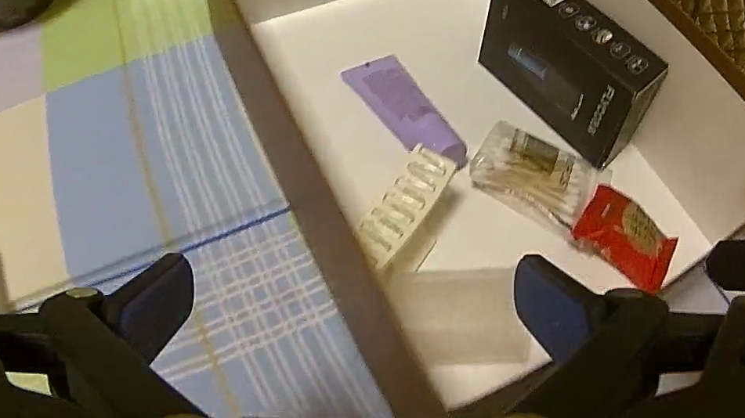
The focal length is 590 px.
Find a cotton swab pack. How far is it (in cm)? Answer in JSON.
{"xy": [529, 168], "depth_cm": 35.0}
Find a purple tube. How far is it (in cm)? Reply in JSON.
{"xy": [401, 104], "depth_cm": 39.1}
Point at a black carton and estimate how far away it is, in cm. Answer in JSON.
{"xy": [569, 59], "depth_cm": 35.8}
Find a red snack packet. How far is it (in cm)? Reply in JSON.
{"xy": [626, 232], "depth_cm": 32.0}
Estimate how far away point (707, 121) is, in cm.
32.1
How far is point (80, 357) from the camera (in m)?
0.07
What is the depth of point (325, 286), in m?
0.33
